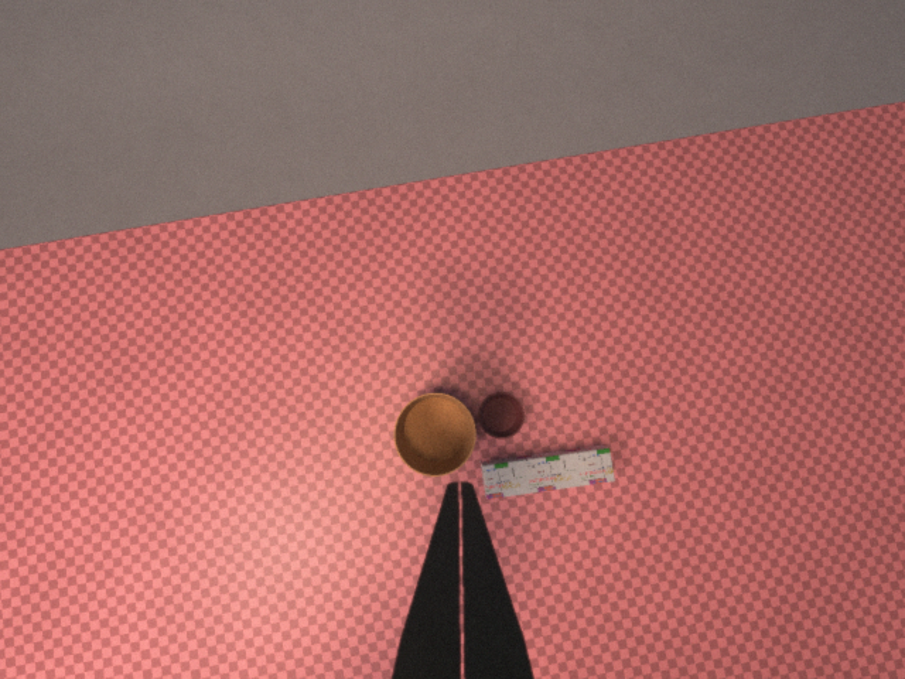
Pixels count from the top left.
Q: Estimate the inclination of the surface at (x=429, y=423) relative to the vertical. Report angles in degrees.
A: 90
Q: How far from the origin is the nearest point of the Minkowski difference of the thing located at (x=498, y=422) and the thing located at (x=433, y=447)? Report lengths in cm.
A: 1
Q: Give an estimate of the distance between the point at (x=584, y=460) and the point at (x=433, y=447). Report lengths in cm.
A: 16
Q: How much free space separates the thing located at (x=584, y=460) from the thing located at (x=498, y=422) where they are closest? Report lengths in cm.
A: 2
